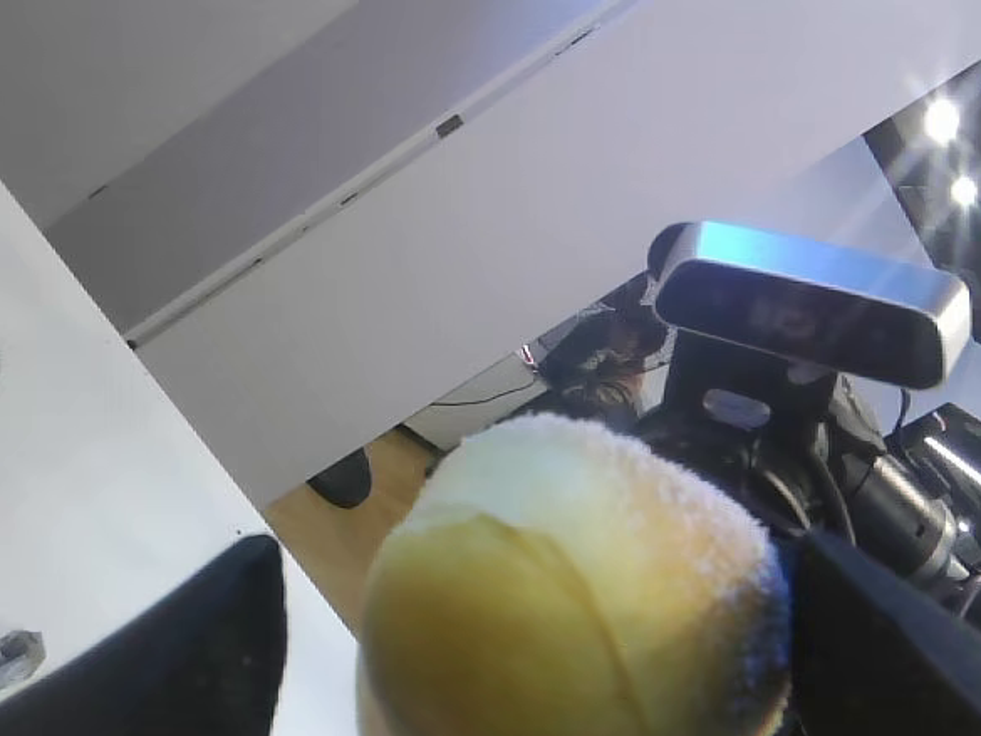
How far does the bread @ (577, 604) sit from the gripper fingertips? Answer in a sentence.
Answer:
The bread @ (577, 604) is located 2.6 cm from the end effector's fingertips.
